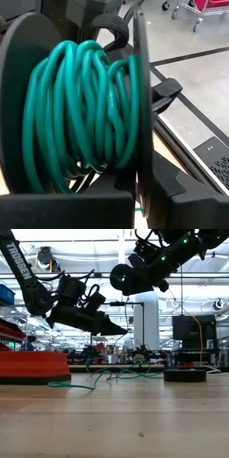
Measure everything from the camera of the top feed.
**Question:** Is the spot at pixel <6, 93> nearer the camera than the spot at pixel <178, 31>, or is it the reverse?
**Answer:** the spot at pixel <6, 93>

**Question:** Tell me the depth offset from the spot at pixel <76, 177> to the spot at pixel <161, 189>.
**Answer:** around -25 mm

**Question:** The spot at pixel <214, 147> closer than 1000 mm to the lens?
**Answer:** yes

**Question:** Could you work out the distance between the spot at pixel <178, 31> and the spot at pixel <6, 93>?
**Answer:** around 2861 mm

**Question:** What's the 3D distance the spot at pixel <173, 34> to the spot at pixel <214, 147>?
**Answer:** around 2249 mm

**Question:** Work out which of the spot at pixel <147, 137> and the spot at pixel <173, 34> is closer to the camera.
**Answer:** the spot at pixel <147, 137>

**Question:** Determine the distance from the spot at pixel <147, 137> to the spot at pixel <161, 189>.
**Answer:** around 17 mm

